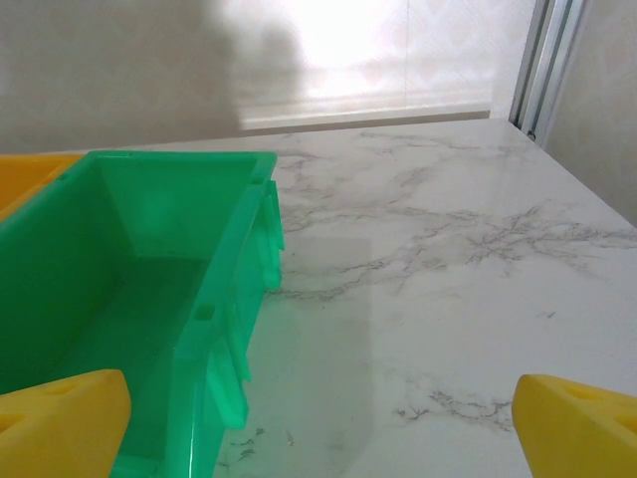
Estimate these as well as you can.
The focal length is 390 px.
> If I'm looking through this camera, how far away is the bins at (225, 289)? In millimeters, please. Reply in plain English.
The bins at (225, 289) appears at a camera distance of 151 mm.
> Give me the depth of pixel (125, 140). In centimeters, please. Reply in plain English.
The distance from the camera to pixel (125, 140) is 47 cm.
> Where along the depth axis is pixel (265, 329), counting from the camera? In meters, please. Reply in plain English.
From the lens, pixel (265, 329) is about 0.23 m away.
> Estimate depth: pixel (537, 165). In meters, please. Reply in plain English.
Pixel (537, 165) appears at a camera distance of 0.37 m.
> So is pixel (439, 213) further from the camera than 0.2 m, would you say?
Yes
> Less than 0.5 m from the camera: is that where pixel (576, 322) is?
Yes
